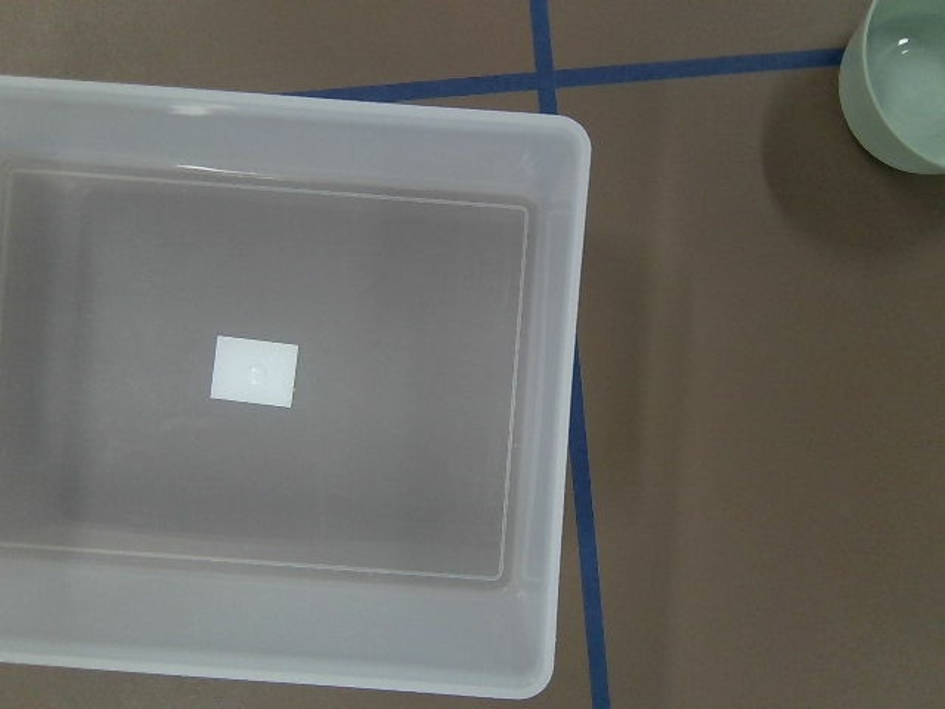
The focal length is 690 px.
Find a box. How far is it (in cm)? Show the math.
Location: (555, 370)
Endpoints: (255, 680), (296, 98)
Span in pixels = √((296 - 255)² + (680 - 98)²) = 583 px
Real span ≈ 24.1 cm
Depth = focal length · real span / span in pixels = 690 · 24.1 / 583 = 28.5 cm
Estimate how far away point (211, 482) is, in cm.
37.6
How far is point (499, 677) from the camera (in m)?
0.288
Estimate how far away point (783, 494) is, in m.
0.380
